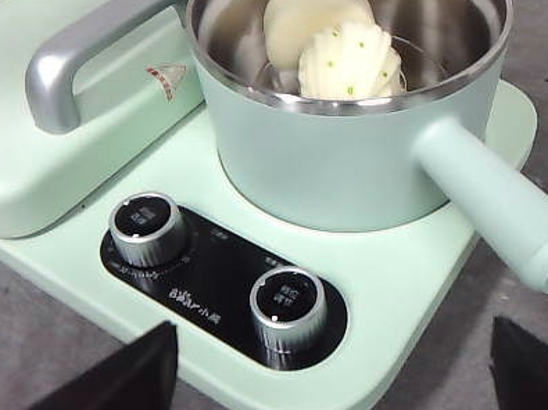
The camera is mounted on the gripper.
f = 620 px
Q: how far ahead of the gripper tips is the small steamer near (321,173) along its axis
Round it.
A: Approximately 17 cm.
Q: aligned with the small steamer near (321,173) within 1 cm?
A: No.
